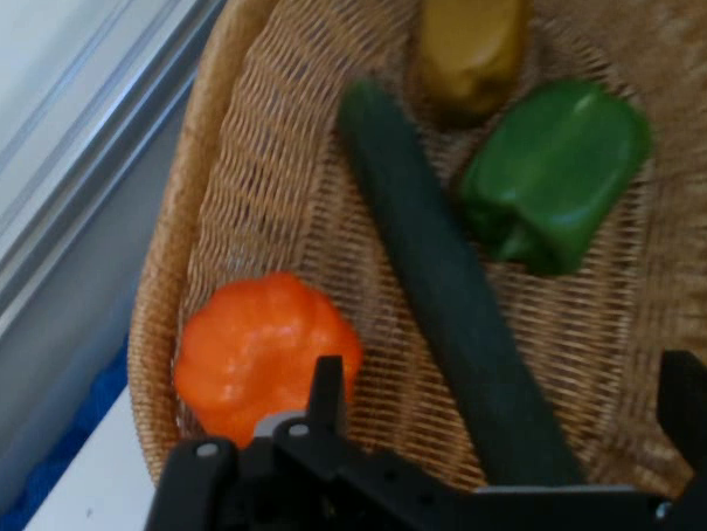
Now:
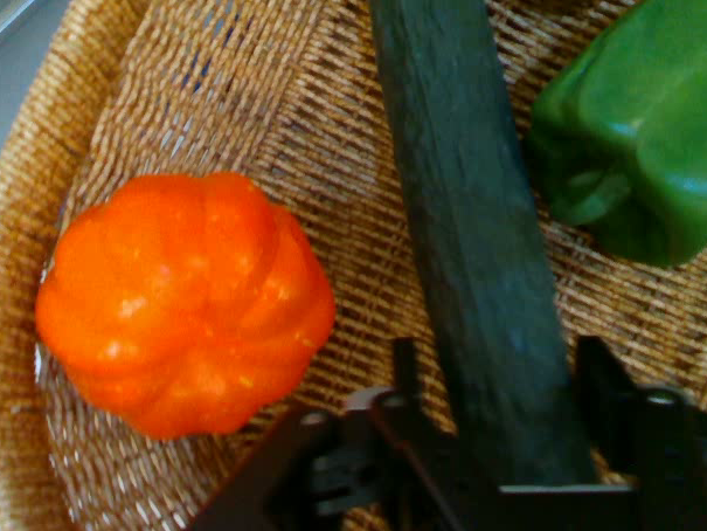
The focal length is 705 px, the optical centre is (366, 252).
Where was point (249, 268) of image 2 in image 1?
[301, 326]
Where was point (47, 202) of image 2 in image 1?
[168, 314]
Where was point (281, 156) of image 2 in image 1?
[306, 257]
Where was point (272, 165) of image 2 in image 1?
[302, 264]
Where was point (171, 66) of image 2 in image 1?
[226, 215]
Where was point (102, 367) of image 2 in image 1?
[223, 405]
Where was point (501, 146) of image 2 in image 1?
[442, 220]
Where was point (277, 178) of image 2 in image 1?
[307, 272]
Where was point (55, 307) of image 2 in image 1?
[188, 374]
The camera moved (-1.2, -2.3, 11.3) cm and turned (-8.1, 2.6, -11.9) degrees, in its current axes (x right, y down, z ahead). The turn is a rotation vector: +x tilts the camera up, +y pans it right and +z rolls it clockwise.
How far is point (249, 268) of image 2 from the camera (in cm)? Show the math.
Match in image 1: (301, 326)
Lens distortion: small
Corrected for the turn = (301, 326) rotated by (8.1, -2.6, 11.9) degrees = (265, 209)
Parallax in y = 209 − 268 = -59 px
Pixels from centre = 209 − 252 = -43 px
Depth = (focal length × move down − pixels from centre × move ahead) / parallax = (705 × (-2.3) − (-43) × 11.3) / (-59) = (-1621.5 − (-485.9)) / (-59) = -1135.6 / (-59) = 19.2 cm
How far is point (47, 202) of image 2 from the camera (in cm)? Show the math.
Match in image 1: (168, 314)
Lens distortion: small
Corrected for the turn = (168, 314) rotated by (8.1, -2.6, 11.9) degrees = (135, 169)
Parallax in x = 135 − 47 = 88 px
Pixels from centre = 135 − 366 = -231 px
Depth = (focal length × move right − pixels from centre × move ahead) / parallax = (705 × (-1.2) − (-231) × 11.3) / 88 = (-846 − (-2610.3)) / 88 = 1764.3 / 88 = 20.0 cm
